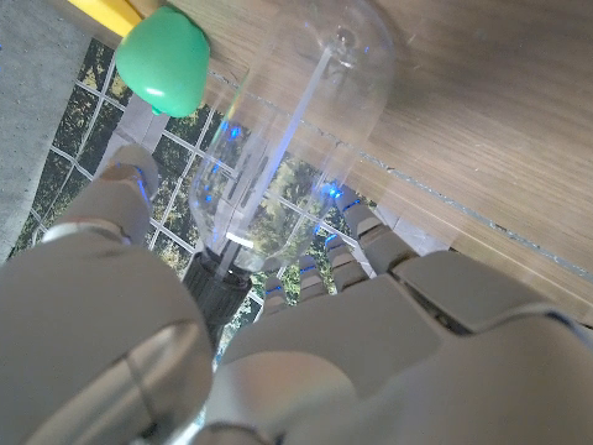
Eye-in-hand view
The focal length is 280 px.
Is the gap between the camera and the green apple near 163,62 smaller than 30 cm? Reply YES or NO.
YES

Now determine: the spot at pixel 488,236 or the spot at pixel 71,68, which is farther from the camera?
spot at pixel 71,68

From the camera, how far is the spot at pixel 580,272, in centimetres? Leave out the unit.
23.3

